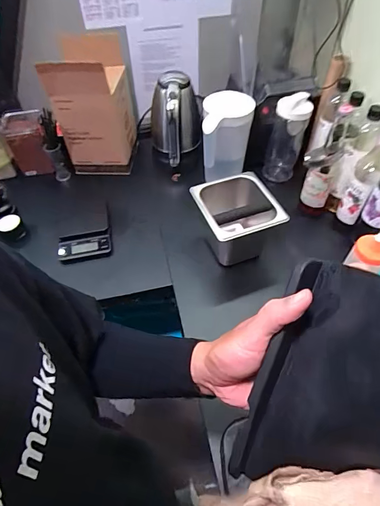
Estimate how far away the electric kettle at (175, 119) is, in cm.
95.8
